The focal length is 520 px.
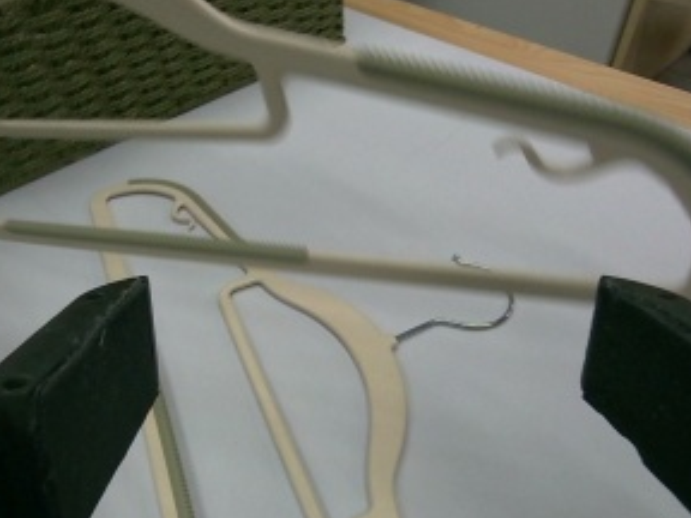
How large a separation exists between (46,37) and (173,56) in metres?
0.094

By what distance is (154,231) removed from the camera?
1.116 ft

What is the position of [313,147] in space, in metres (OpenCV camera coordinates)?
(-0.025, -0.085, 0.400)

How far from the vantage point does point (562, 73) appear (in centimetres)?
50.1

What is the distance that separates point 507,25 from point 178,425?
1653 millimetres

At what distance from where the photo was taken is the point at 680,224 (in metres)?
0.327

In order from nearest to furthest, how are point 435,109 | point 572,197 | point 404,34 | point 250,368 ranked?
1. point 250,368
2. point 572,197
3. point 435,109
4. point 404,34

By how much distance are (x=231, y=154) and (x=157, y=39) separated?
104 mm

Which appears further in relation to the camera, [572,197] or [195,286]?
[572,197]

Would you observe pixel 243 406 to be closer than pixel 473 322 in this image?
Yes

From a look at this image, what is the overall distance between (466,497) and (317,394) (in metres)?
0.080

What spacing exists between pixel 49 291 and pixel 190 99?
210 millimetres

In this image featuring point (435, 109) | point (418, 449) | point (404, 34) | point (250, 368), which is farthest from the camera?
point (404, 34)

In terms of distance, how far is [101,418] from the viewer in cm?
7.6

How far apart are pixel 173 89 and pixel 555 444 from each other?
1.232 ft

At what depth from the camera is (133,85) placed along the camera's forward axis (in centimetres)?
39.9

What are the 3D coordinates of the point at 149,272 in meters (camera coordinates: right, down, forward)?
(-0.120, 0.008, 0.314)

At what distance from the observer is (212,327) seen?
28.3 centimetres

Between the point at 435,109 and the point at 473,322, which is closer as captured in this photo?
the point at 473,322

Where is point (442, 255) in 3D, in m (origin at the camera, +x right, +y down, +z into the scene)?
(0.058, -0.002, 0.315)

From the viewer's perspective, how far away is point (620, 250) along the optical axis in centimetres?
31.3

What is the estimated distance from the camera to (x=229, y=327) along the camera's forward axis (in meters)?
0.282

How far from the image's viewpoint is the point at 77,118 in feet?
1.255
